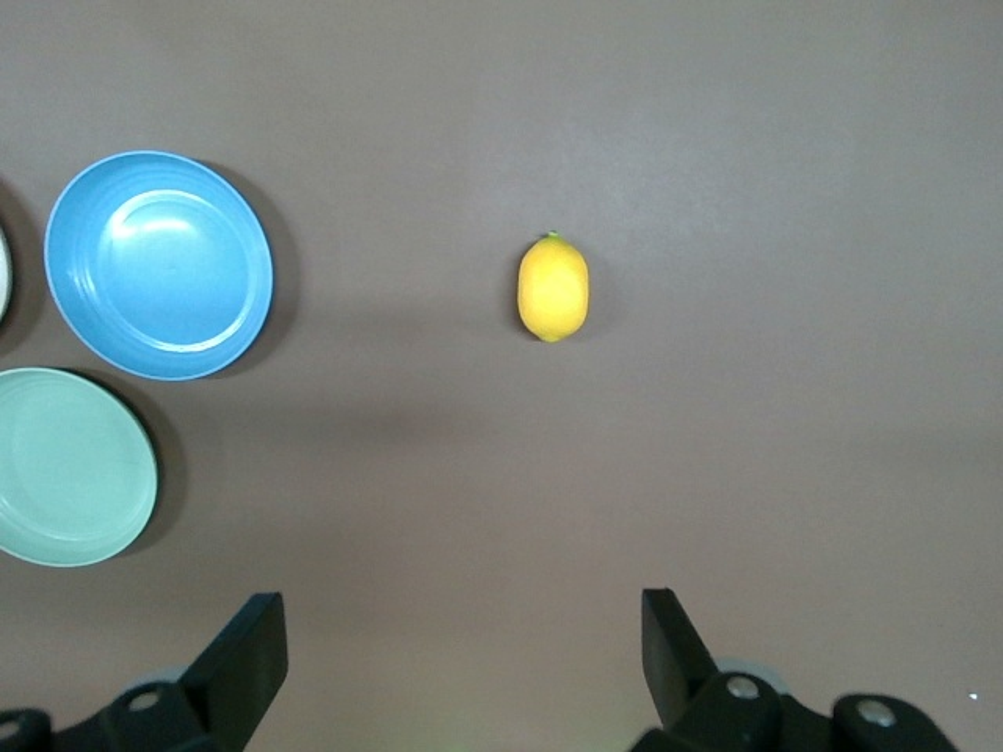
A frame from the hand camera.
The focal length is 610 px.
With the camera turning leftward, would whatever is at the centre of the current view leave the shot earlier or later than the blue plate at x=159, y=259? earlier
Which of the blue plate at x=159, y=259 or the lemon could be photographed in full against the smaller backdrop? the lemon
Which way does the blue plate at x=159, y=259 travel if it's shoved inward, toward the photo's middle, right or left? right
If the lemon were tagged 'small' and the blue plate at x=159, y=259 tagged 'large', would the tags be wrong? no
